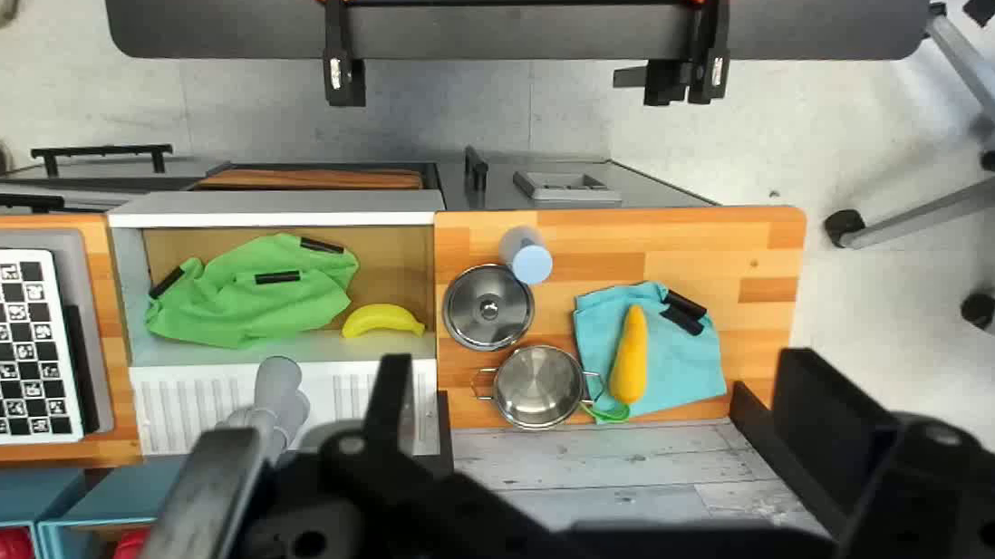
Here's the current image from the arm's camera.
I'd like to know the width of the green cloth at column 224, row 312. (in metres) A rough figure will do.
About 0.11 meters across.
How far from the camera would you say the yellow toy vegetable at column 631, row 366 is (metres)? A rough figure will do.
0.69 meters or so.
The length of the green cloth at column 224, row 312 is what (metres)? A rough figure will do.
0.24 meters.
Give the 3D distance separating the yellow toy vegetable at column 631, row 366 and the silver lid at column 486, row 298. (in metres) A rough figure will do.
Around 0.17 meters, point to point.
